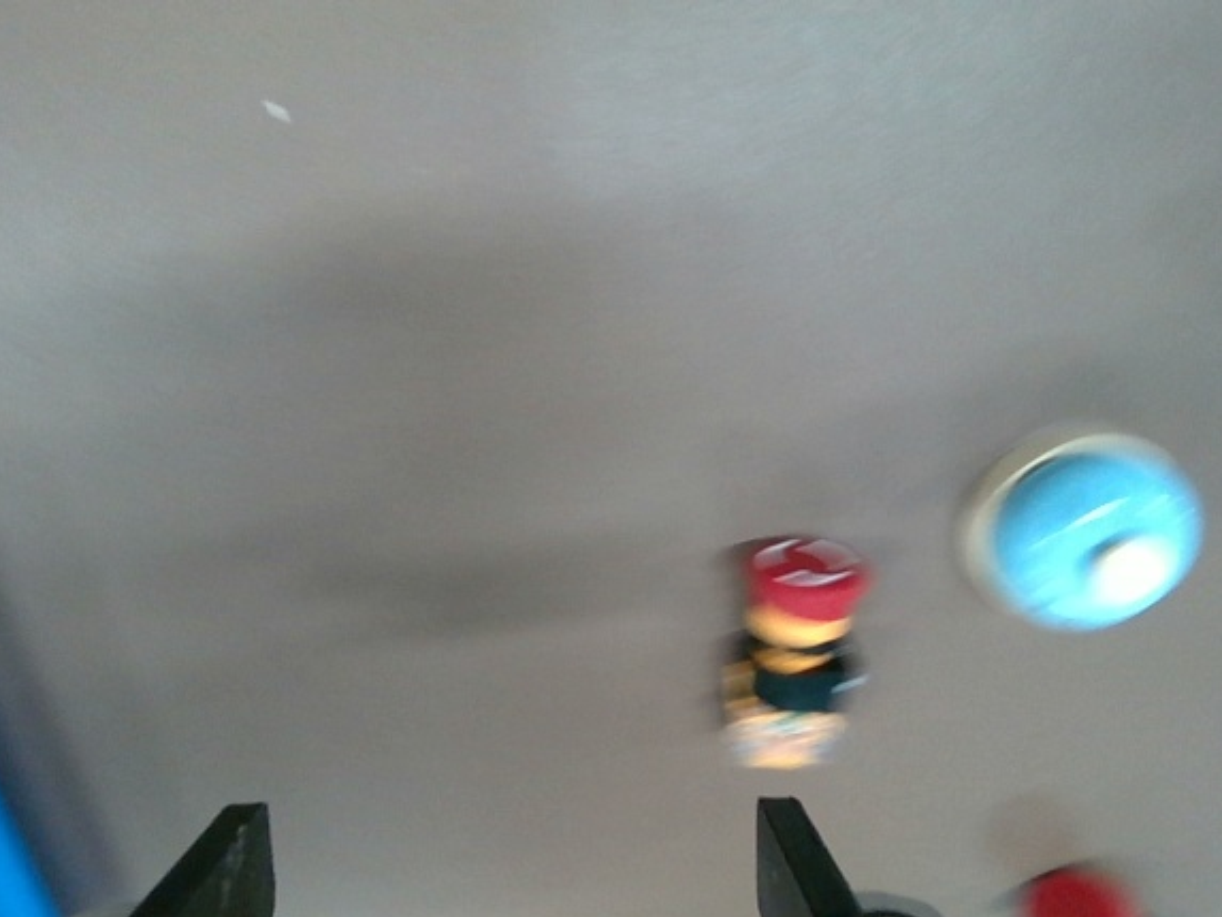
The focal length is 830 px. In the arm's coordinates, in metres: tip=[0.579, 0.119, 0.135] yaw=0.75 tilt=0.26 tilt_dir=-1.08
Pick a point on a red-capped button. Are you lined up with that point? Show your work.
Red-capped button: at (796, 640)
Going straight down, the gripper lands at: (559, 545)
Offset right in the image ≈ 0.080 m
Offset up in the image ≈ -0.023 m
Image right, in the arm's axes = (cos(yaw), sin(yaw)) = (cos(0.75), sin(0.75)) = (0.732, 0.682)
Image up, in the arm's axes = (-sin(yaw), cos(yaw)) = (-0.682, 0.732)
Move = offset right × image right + offset up × image up = 0.080 × (0.732, 0.682) + (-0.023) × (-0.682, 0.732) = (0.074, 0.038) m
New position = tip + move = (0.579, 0.119) + (0.074, 0.038) = (0.653, 0.157) m
Length of the move = √(0.074² + 0.038²) = 0.083 m
Lined up (within 0.02 m)? 0.083 ≥ 0.02, so no
